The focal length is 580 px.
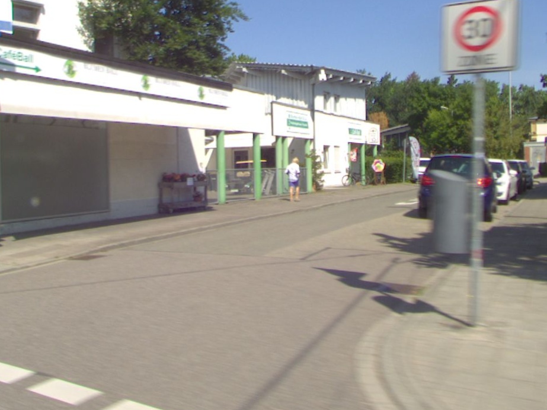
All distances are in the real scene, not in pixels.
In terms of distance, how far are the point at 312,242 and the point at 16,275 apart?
520cm

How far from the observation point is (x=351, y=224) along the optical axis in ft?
44.5

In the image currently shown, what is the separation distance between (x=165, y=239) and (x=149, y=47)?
10.6 meters

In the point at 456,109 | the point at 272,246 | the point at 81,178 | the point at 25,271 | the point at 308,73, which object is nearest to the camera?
the point at 25,271

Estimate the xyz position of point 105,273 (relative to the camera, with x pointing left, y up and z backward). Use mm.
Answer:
(2367, -927, -8042)

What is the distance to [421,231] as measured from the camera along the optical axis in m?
12.4

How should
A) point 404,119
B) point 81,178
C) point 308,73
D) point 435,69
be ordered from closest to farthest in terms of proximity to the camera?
point 435,69 < point 81,178 < point 308,73 < point 404,119

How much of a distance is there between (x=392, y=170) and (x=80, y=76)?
32.9 metres

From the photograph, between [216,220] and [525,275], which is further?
[216,220]

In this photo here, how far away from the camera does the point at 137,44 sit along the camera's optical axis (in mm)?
20154

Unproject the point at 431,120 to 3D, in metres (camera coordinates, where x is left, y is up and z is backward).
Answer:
(-15.81, 8.28, -60.20)

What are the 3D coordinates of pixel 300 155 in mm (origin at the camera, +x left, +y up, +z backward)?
(-1299, 2337, -28684)

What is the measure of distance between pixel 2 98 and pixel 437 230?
29.8ft

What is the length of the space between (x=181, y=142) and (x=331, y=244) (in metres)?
9.59

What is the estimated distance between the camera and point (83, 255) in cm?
994

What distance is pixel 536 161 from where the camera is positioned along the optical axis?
174ft

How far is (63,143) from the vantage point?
14.1m

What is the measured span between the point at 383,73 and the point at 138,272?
443 cm

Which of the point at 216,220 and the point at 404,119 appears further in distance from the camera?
the point at 404,119

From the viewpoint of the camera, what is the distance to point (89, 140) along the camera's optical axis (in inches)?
591

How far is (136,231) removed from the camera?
42.0 feet

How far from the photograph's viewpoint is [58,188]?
1401 centimetres

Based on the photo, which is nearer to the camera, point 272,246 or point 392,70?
point 392,70
